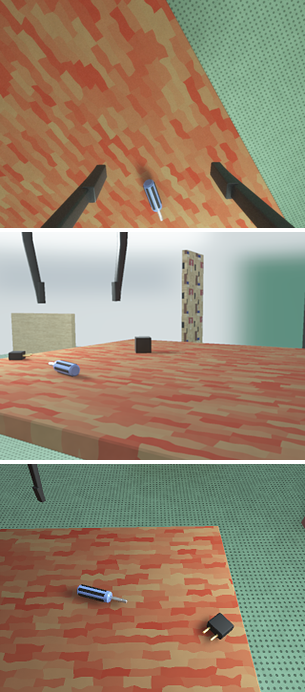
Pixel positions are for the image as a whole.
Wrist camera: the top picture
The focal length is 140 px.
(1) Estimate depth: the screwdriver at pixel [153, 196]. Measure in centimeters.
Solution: 29.6 centimeters.
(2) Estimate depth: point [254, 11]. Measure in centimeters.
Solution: 79.0 centimeters.
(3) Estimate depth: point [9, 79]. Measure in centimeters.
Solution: 26.0 centimeters.
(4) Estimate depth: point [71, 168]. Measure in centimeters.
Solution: 30.9 centimeters.
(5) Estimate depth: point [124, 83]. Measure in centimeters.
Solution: 25.9 centimeters.
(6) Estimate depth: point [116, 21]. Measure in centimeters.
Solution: 23.2 centimeters.
